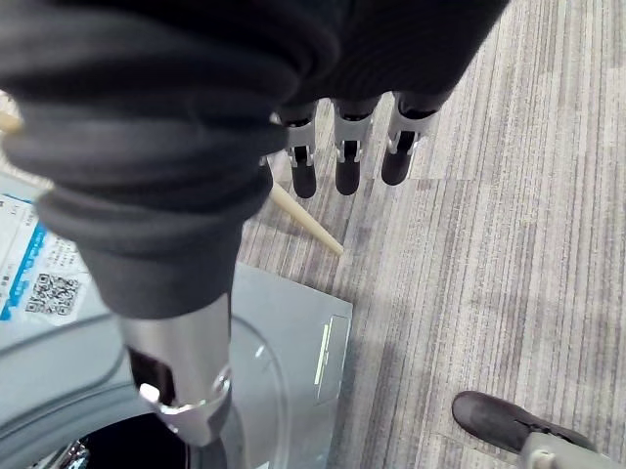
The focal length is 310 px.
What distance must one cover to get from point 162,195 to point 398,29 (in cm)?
6.0

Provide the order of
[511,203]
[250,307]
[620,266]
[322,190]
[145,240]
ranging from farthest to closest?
[322,190], [511,203], [620,266], [250,307], [145,240]

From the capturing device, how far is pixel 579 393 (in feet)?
1.511

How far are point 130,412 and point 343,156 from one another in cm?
21.5

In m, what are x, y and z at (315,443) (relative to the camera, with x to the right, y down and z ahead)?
(0.027, 0.309, 0.494)

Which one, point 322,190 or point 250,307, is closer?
point 250,307

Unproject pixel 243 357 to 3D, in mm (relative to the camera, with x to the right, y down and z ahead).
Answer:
(-57, 111, 318)

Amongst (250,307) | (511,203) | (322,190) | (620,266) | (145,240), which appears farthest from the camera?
(322,190)

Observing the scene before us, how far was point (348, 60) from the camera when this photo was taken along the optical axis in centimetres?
7.4

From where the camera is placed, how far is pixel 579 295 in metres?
0.498

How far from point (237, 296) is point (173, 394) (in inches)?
9.38

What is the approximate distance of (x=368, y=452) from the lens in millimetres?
546

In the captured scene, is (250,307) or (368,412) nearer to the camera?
(250,307)

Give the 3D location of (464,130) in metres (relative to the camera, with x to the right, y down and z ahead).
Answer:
(0.358, -0.257, 0.670)

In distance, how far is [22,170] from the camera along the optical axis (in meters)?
0.050

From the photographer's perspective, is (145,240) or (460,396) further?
(460,396)

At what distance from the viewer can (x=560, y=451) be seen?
35.7cm

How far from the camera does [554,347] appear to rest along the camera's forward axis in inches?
19.33

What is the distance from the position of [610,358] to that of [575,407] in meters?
0.092

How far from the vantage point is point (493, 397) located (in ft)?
1.611

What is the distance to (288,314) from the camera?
39.0 cm

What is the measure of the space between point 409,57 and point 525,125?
720 mm
